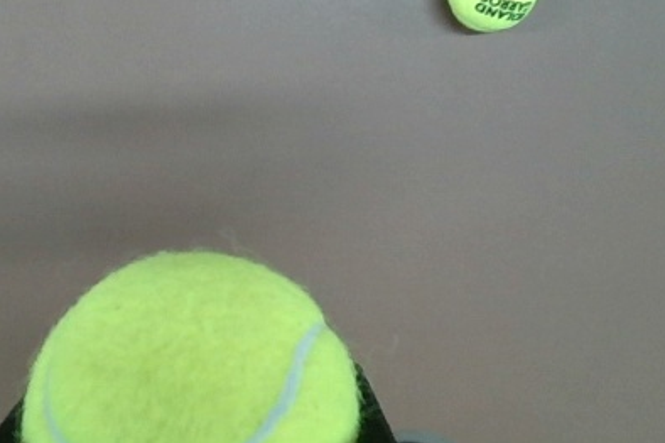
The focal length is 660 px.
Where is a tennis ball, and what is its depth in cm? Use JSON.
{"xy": [191, 418], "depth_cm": 10.5}
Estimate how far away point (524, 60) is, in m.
0.554
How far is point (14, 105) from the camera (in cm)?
57.5
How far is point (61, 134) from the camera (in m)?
0.578
